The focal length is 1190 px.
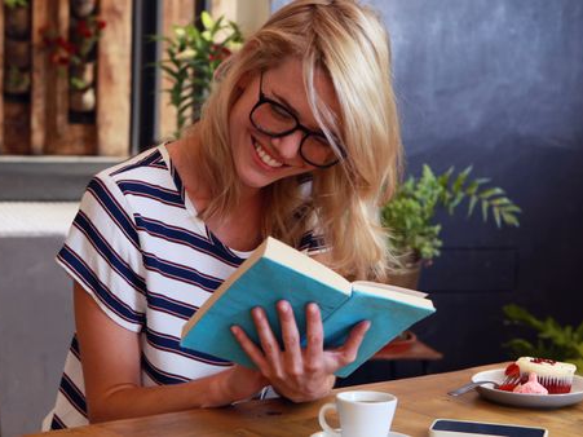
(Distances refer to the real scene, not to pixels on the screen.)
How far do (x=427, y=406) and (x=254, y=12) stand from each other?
2041mm

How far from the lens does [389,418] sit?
1419mm

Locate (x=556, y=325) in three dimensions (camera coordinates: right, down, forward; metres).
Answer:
(0.82, 0.33, 3.70)

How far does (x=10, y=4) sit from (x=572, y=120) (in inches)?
134

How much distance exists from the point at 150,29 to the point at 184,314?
3.69 m

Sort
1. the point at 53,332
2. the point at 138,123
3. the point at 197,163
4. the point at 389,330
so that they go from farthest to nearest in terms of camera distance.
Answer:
the point at 138,123 → the point at 53,332 → the point at 197,163 → the point at 389,330

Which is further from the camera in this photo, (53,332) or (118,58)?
(118,58)

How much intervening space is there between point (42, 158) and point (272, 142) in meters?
4.68

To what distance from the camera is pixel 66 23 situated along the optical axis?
6.29 m

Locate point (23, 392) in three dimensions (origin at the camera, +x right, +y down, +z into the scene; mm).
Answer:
(-693, 450, 3092)

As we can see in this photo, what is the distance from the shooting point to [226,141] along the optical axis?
1.83 metres

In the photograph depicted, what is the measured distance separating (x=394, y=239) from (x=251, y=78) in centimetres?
152

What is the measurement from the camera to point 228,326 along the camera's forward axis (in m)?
1.49

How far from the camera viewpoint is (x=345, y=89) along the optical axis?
1.70 metres

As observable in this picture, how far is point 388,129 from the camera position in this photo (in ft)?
5.83

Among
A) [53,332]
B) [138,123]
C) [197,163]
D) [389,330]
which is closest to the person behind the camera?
[389,330]

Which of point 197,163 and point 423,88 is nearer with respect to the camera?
point 197,163

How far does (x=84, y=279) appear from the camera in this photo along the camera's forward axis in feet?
5.75

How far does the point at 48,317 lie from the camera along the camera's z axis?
3.34m

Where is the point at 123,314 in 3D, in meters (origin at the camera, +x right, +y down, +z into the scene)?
(-0.25, 0.14, 1.77)

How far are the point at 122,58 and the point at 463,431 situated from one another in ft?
16.4

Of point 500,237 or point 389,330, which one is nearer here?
point 389,330

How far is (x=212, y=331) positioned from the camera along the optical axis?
1.49m
